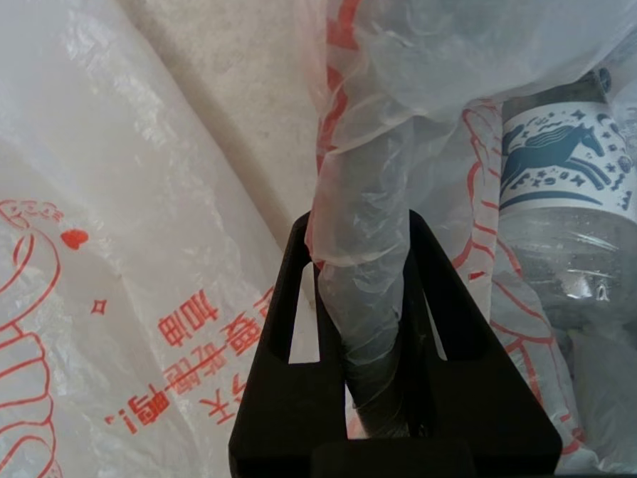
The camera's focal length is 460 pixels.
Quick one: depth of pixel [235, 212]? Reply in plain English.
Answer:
Its depth is about 31.6 cm.
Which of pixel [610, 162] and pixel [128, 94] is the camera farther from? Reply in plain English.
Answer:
It's pixel [128, 94].
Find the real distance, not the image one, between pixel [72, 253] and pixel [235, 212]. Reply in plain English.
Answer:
approx 10.4 cm
